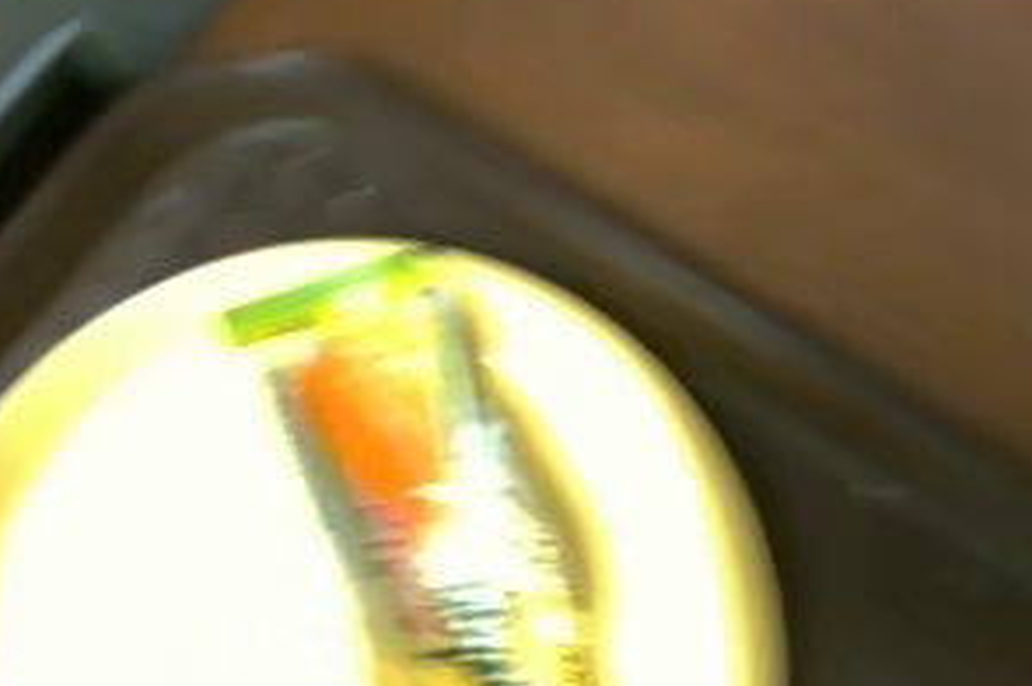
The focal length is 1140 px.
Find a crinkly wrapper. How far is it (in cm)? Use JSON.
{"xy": [453, 565], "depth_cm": 24.4}
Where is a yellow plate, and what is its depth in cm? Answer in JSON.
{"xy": [75, 680], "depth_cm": 25.3}
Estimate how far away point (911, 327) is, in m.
0.267
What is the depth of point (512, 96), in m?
0.291
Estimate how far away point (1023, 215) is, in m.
0.273
